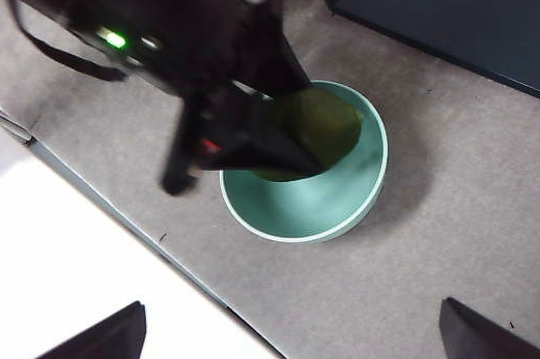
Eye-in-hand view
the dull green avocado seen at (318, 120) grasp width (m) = 0.05
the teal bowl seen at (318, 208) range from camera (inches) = 14
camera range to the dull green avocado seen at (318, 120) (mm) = 280
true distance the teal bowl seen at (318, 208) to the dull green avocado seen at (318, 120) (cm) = 9
